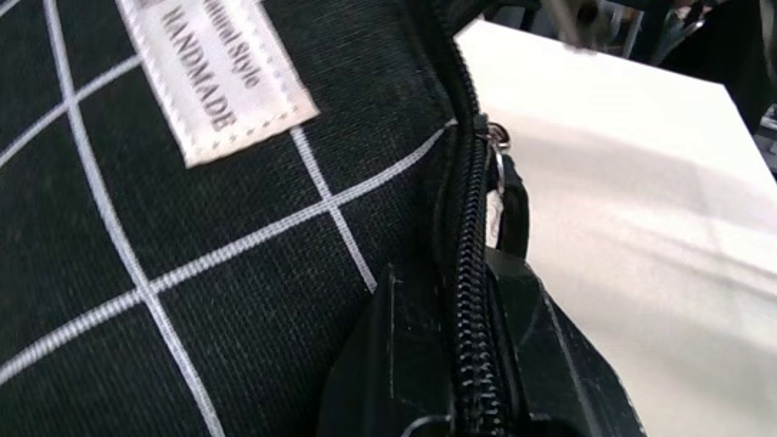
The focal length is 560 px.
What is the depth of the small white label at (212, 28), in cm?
11.1
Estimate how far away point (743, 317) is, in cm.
24.9
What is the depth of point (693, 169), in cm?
38.8
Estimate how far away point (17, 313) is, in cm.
9.5
